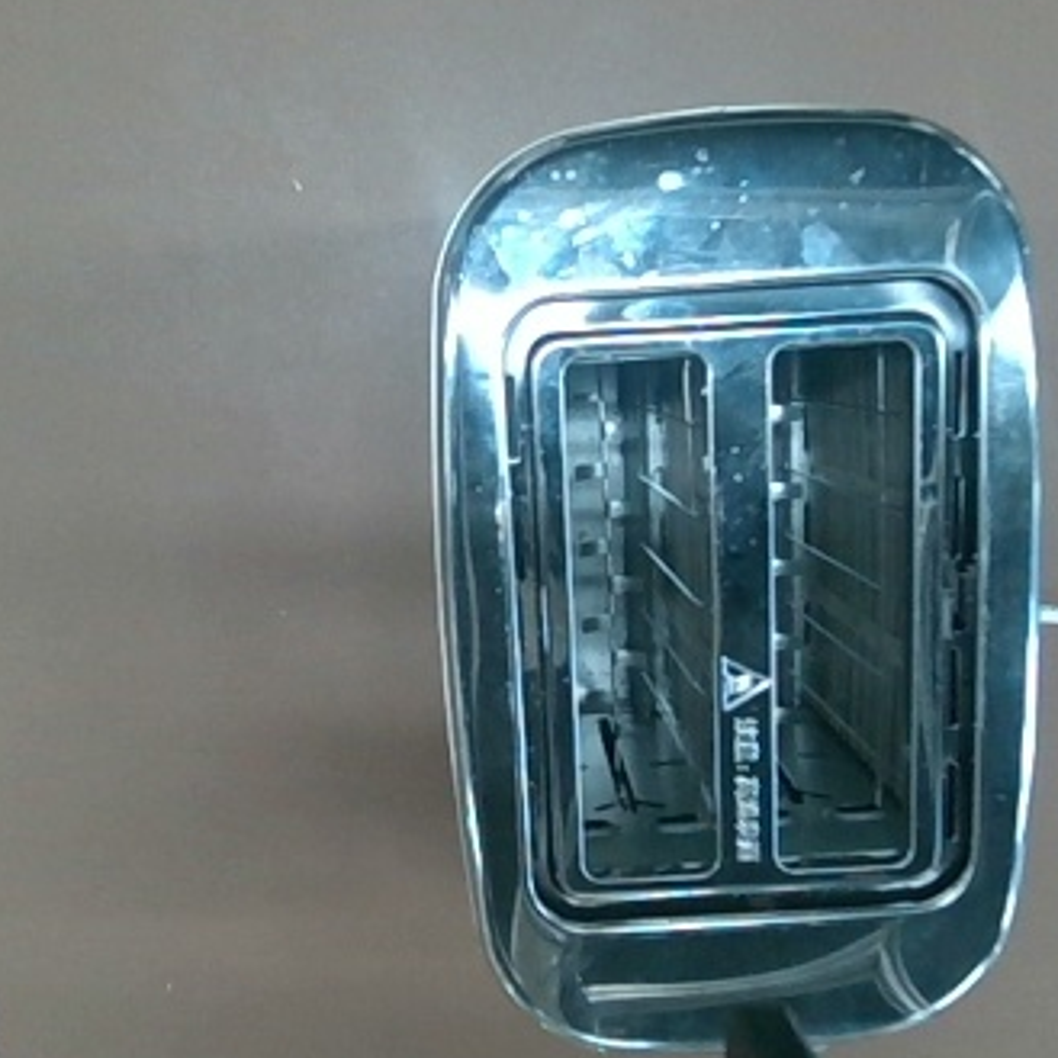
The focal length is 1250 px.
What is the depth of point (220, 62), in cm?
47.4
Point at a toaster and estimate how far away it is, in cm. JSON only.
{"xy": [734, 651], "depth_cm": 32.5}
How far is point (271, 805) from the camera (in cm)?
52.4
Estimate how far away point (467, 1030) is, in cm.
54.1
